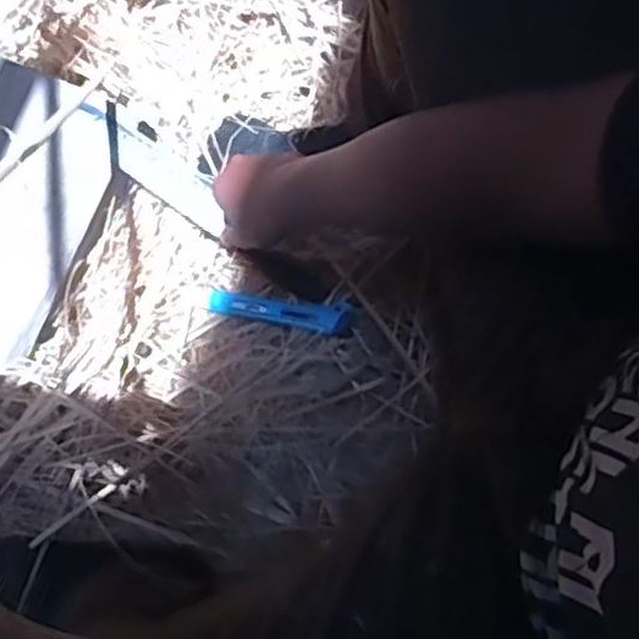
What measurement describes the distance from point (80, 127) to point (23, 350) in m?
0.220

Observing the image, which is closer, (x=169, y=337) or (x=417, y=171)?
(x=417, y=171)

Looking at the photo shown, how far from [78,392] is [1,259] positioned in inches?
6.02

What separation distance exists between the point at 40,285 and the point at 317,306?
0.272 metres

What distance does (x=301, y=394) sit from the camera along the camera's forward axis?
73.5 cm

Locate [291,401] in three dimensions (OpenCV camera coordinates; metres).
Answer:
(-0.027, 0.079, 0.734)

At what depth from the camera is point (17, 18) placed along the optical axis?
2.614ft

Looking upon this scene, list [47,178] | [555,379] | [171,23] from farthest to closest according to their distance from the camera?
[171,23] → [47,178] → [555,379]

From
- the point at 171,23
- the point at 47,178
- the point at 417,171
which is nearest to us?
the point at 417,171

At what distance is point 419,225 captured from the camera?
17.59 inches

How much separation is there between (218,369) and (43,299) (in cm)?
18.0

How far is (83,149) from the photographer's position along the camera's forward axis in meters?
0.736

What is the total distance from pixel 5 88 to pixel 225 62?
24.3 centimetres

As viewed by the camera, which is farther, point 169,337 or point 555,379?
point 169,337

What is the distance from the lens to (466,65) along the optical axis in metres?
0.498

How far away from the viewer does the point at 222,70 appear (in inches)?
33.83

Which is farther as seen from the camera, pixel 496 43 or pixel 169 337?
pixel 169 337

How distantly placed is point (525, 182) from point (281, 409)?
426 millimetres

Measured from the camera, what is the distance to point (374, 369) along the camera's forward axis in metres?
0.779

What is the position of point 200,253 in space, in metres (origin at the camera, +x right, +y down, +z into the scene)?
(-0.122, -0.068, 0.783)

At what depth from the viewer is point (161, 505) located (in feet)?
2.525

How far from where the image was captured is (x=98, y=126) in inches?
28.99

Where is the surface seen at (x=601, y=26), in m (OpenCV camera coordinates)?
(0.172, -0.179, 0.452)
